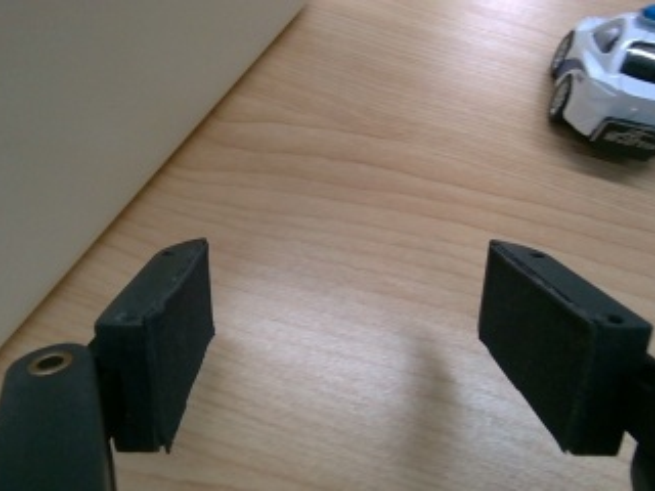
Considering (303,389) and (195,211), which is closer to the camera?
(303,389)

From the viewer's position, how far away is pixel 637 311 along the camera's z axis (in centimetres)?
13.2

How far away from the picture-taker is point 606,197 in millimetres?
153

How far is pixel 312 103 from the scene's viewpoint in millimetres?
166

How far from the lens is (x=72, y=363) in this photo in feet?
0.20

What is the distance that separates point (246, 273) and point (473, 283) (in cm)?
6.7

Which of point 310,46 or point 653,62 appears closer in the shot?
point 653,62

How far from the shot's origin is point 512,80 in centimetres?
18.0

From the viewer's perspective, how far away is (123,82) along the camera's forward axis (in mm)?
113

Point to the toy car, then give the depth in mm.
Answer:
(635, 78), 141 mm

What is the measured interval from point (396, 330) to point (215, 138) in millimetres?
90

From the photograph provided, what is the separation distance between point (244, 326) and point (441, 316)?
0.181 feet

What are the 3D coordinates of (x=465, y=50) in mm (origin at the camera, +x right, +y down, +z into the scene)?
(57, -82, 187)

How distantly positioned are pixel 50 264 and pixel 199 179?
0.170 ft

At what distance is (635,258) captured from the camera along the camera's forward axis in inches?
5.56

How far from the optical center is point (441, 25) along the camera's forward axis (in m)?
0.20

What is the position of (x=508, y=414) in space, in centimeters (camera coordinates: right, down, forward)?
(4.6, 4.3, 11.5)

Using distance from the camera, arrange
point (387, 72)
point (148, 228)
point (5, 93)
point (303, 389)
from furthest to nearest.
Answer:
1. point (387, 72)
2. point (148, 228)
3. point (303, 389)
4. point (5, 93)
